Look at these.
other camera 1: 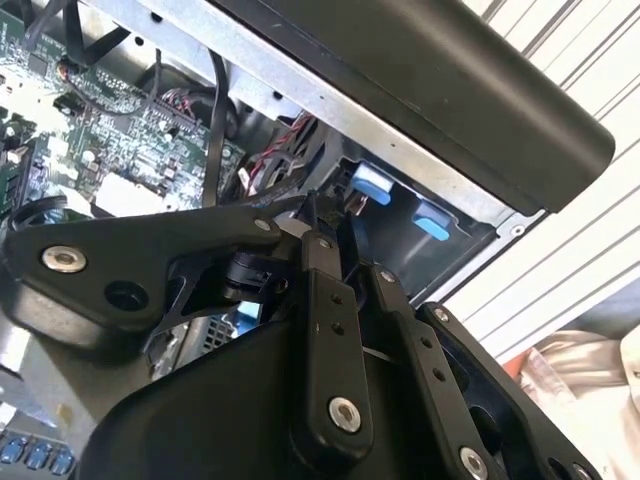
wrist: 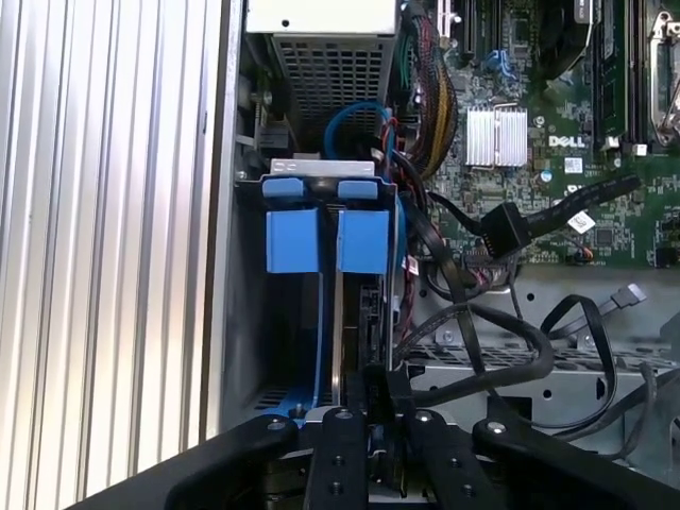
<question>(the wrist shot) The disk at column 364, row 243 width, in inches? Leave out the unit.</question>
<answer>0.8</answer>
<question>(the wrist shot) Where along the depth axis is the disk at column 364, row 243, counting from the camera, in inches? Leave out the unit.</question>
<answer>6.9</answer>
